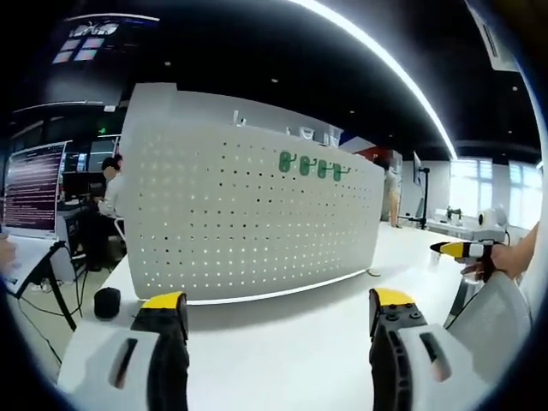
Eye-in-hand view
- How far does the camera sit from pixel (224, 243)? Give it in millimeters. No need to be exact.
- 342mm
- Pixel (193, 104) further away than pixel (324, 326)?
- yes
- Tell me how far it is between pixel (224, 243) and the white perforated mounting plate at (248, 223). Give it in millimeters. No need to be exact.
- 63mm
- Give the 3D distance separating pixel (324, 326) and pixel (403, 239). Give it in millimeters. No need to be exact.
- 1137mm
- From where this photo was taken, how far away is pixel (412, 129)? Give it in millimeters. No need to be exact.
- 3008mm
- How much extra distance from the camera does pixel (315, 271) have compared with the white perforated mounting plate at (248, 223)? Give it in millimeters. No need to be exact.
- 98mm
